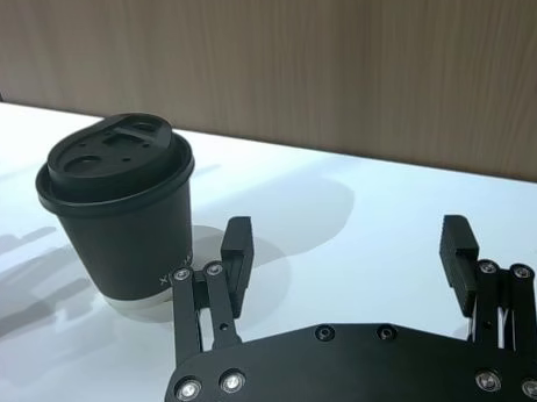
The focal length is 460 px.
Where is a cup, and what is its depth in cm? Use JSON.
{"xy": [120, 203], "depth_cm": 24.2}
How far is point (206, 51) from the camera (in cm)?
46.4
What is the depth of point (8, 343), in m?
0.274
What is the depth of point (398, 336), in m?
0.116
